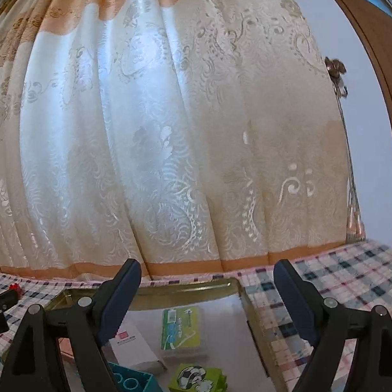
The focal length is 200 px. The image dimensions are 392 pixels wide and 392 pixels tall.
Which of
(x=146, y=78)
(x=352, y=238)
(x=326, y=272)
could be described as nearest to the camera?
(x=326, y=272)

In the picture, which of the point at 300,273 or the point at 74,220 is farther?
the point at 74,220

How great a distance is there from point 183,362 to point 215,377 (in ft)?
0.208

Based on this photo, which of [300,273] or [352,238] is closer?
[300,273]

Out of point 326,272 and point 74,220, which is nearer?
point 326,272

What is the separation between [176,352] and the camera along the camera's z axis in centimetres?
15.2

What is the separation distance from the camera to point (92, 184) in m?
0.339

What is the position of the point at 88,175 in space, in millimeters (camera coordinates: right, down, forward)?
(-207, -43, 338)

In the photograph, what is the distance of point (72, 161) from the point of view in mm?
358

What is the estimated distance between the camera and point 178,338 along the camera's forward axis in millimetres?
170

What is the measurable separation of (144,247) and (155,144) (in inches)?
7.82

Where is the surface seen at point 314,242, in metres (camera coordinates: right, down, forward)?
(0.250, 0.096, 0.356)

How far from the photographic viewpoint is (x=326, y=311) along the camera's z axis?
0.055 meters

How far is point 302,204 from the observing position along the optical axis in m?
0.338

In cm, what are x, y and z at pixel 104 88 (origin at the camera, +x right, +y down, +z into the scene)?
(-19.0, -22.3, 33.2)

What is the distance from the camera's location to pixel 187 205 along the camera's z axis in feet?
1.144

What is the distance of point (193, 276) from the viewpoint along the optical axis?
0.361 meters

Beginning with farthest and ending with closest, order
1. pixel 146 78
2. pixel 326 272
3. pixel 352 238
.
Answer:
1. pixel 352 238
2. pixel 146 78
3. pixel 326 272

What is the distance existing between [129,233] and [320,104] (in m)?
0.457

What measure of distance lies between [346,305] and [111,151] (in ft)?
1.539

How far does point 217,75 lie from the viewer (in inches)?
12.45

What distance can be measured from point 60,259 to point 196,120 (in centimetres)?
43.1

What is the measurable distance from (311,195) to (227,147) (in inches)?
7.39
